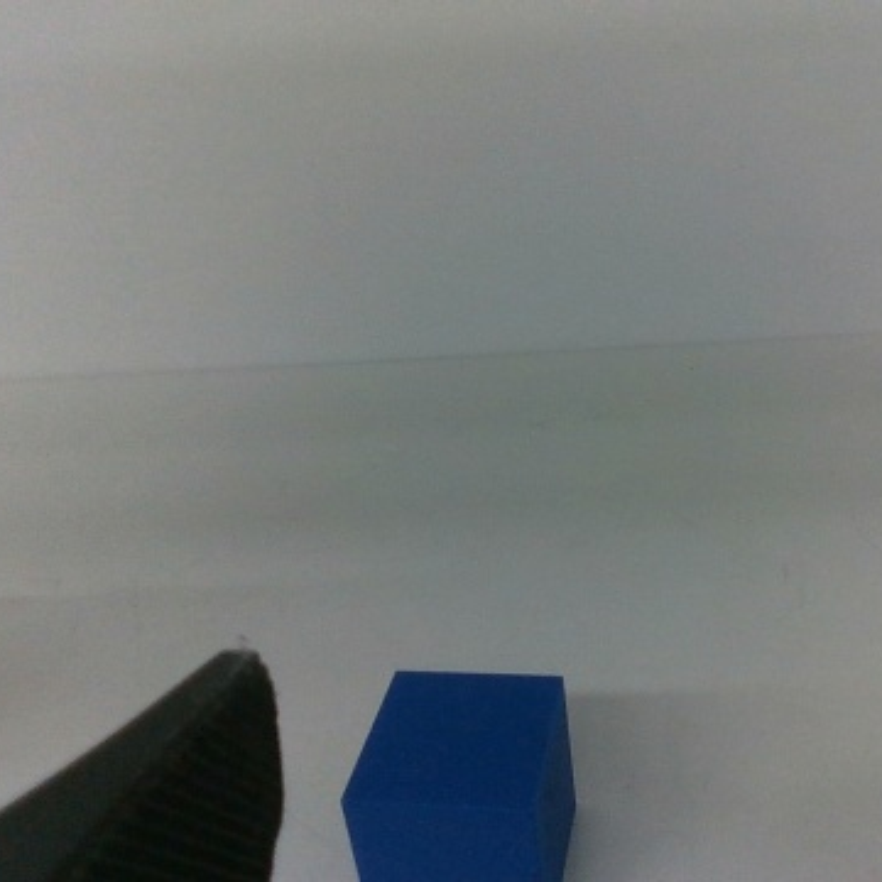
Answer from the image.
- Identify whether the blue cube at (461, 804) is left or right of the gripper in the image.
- Left
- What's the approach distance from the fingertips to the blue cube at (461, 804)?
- About 12.7 centimetres
